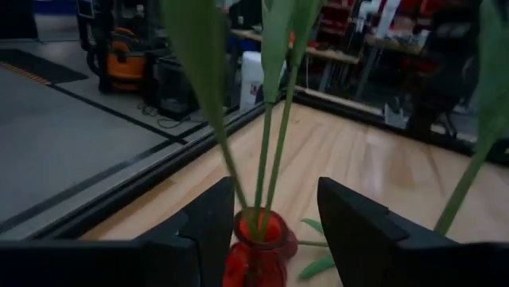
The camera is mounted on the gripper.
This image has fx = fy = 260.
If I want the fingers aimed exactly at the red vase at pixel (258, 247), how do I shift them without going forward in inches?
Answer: left 0, down 3
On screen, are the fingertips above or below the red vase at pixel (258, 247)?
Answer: above
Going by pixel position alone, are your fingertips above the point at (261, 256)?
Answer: yes
